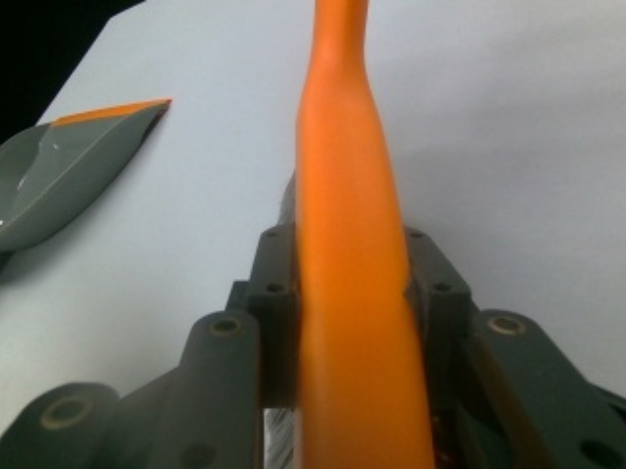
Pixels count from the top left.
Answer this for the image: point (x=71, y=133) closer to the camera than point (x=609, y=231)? no
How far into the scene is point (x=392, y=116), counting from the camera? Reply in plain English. Point (x=392, y=116) sits about 17.1 cm away.
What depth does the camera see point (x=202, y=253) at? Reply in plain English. Its depth is about 19.0 cm.
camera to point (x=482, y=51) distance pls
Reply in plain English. Roughly 16.4 cm.
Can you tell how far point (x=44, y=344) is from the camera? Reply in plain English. I'd estimate 22.0 cm.
